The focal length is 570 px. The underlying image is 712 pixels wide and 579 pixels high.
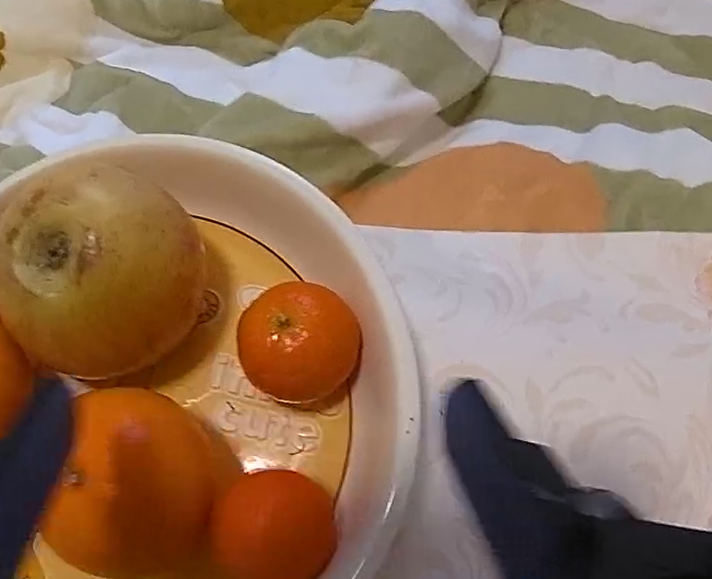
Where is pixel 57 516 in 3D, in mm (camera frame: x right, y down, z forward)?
(-78, 64, 131)

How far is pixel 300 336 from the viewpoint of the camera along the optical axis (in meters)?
0.163

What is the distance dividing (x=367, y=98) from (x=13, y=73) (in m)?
0.419

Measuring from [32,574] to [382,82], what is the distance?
0.383 metres

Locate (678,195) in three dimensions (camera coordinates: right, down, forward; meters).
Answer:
(0.246, -0.063, 0.375)

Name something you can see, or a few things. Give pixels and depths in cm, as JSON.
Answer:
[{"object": "big yellow fruit", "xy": [97, 279], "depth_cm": 14.5}, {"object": "small mandarin", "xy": [275, 529], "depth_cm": 14.0}, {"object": "bowl", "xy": [384, 349], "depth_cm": 16.5}]

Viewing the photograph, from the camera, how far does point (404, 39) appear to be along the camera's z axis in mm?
425

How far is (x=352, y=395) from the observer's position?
0.590ft

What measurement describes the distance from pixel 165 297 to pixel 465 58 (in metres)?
0.399

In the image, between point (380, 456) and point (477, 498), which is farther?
point (380, 456)

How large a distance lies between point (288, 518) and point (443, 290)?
10.6 cm

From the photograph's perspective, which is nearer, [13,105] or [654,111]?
[654,111]

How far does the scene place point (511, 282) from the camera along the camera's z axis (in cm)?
21.8

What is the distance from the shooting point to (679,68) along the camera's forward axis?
1.627 feet

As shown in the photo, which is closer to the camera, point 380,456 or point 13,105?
point 380,456

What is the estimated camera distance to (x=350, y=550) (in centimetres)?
14.4

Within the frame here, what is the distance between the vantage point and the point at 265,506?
141 mm

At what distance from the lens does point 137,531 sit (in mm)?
132
